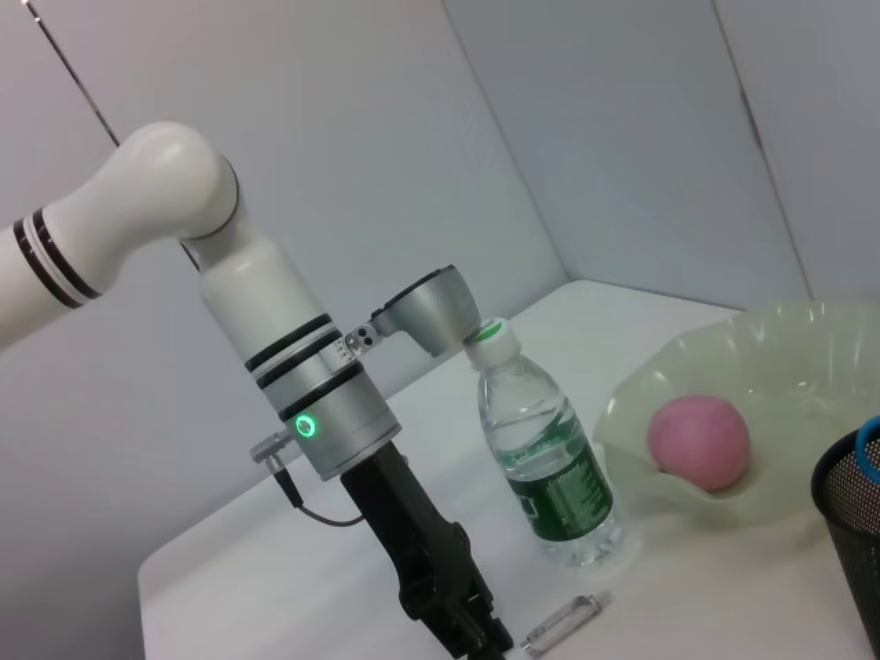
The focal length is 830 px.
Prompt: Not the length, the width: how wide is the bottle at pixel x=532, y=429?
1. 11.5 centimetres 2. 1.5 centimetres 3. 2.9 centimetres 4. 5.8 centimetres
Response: 4. 5.8 centimetres

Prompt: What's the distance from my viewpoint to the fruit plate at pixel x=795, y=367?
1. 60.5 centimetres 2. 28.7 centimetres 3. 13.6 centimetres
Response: 1. 60.5 centimetres

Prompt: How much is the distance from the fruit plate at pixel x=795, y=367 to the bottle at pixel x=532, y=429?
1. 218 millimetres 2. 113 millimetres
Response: 1. 218 millimetres

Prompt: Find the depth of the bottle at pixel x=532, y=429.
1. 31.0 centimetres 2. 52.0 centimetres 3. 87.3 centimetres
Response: 2. 52.0 centimetres

